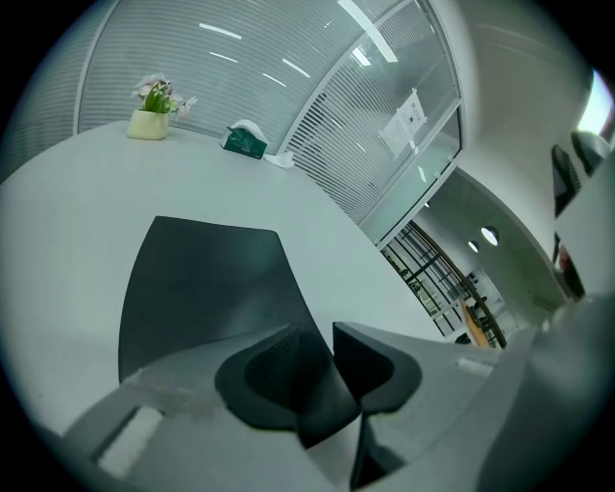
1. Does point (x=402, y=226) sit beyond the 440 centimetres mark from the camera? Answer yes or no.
No.
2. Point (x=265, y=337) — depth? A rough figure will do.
8 centimetres.
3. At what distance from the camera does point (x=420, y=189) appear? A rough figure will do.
152 centimetres.
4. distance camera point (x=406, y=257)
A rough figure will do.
214 centimetres.
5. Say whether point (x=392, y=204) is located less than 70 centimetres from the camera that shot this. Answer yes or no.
No.
